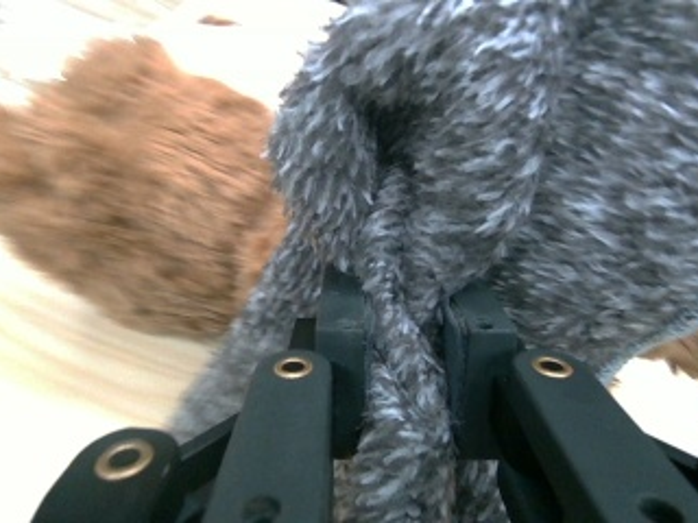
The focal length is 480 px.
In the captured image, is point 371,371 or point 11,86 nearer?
point 371,371

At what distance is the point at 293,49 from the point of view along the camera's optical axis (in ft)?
1.191

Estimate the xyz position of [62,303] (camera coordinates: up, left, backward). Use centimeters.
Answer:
(-2.1, 14.0, -23.2)

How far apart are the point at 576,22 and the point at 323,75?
3.9 centimetres

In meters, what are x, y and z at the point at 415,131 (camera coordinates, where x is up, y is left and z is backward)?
(0.022, -0.011, -0.079)

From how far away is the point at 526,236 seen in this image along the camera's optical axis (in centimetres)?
8.6

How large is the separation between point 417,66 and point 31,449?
0.712 ft

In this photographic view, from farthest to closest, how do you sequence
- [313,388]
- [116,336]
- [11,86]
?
[11,86] > [116,336] > [313,388]

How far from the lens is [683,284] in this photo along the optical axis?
0.079m

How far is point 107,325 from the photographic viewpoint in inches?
8.99

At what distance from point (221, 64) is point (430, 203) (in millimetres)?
314

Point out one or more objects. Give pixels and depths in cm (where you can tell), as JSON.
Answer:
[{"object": "bear", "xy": [112, 197]}, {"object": "cloth", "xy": [568, 164], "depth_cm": 7.9}]

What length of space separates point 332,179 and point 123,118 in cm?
11.7

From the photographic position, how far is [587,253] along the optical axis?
3.26 inches

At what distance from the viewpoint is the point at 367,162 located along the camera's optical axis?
0.269 ft

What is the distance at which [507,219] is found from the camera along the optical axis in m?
0.079

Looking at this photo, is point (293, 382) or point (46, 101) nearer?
point (293, 382)

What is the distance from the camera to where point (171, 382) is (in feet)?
0.711
